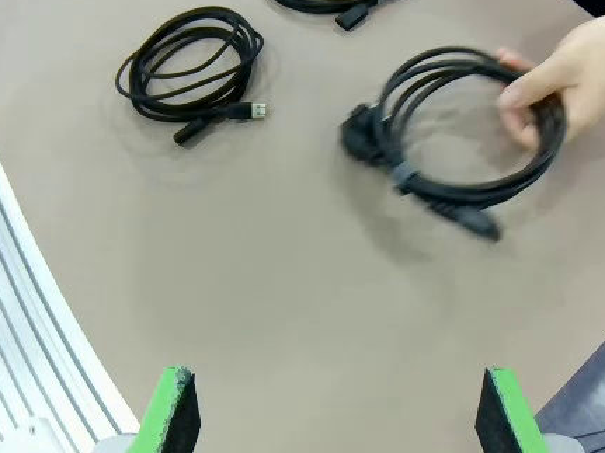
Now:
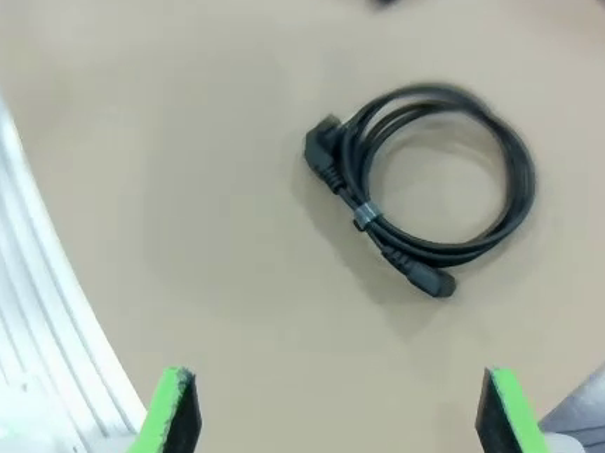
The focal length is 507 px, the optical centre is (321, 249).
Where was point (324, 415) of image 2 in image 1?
[325, 425]
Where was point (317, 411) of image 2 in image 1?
[318, 422]
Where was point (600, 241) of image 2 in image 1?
[583, 227]
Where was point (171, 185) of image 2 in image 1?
[159, 216]
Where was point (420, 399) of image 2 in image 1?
[419, 400]
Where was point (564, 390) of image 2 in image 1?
[565, 378]
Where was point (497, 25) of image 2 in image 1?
[461, 32]
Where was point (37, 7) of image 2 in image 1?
[19, 59]
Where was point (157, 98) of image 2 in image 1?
[139, 135]
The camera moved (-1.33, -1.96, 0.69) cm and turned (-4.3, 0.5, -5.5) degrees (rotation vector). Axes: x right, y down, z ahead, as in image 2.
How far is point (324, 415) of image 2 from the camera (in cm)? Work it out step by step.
In image 1: (325, 425)
Lens distortion: too large to triangulate
Estimated depth ≈ 35.1 cm
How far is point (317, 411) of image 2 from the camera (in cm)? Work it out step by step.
In image 1: (318, 422)
Lens distortion: too large to triangulate
Estimated depth ≈ 35.2 cm
